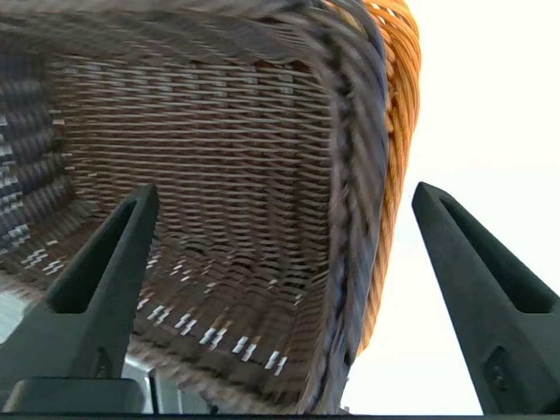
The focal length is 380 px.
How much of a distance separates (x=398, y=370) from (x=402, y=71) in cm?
25.7

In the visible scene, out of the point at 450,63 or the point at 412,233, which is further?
the point at 412,233

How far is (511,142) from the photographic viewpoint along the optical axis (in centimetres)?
25.1

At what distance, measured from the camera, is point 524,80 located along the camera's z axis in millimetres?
239

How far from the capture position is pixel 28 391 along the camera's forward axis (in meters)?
0.06

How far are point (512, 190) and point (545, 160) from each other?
2.5 cm

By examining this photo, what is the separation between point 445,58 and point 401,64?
0.275 feet

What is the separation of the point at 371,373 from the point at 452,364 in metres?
0.07

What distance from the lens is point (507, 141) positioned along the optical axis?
0.25 m

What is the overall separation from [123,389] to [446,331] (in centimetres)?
29.8

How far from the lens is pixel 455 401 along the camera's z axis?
1.052ft

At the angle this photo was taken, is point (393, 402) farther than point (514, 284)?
Yes

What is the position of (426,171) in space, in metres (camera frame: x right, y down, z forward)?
(0.104, -0.027, 0.277)

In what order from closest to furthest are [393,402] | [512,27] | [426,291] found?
[512,27] < [426,291] < [393,402]

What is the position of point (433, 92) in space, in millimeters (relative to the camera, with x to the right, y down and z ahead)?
(102, -79, 260)

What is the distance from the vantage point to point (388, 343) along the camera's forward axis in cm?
33.0

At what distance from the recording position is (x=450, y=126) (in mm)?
262

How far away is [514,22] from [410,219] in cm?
13.7

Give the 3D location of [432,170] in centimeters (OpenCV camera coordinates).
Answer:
(10.7, -2.8, 27.5)

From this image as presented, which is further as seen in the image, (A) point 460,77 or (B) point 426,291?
(B) point 426,291

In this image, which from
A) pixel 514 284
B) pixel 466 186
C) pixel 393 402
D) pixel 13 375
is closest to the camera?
pixel 13 375

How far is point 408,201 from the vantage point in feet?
0.94

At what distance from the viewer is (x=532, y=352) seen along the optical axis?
7.7 centimetres
